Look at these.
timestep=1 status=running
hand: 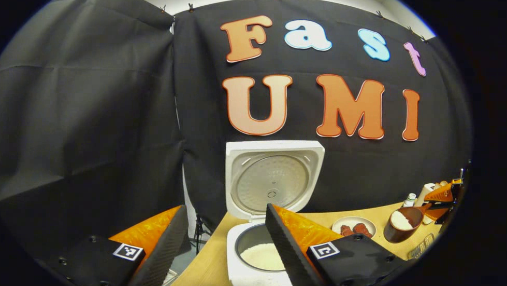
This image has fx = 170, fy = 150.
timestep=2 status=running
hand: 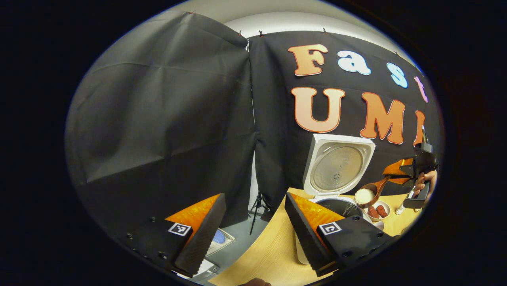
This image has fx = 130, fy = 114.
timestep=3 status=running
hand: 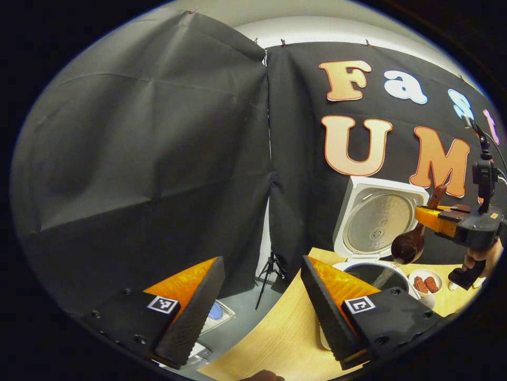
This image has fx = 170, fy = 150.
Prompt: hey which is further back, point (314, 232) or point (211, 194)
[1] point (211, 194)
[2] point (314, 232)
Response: 2

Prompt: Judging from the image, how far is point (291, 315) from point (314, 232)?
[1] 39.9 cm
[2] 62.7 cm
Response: 2

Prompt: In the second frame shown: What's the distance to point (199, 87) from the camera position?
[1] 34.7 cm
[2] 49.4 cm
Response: 2

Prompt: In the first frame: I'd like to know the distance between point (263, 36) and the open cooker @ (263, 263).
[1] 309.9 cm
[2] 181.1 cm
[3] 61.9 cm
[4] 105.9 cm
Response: 4

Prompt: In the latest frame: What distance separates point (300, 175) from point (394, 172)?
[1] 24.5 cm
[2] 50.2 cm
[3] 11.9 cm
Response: 2

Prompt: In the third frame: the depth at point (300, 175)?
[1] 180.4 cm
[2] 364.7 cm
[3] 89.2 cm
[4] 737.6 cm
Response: 3

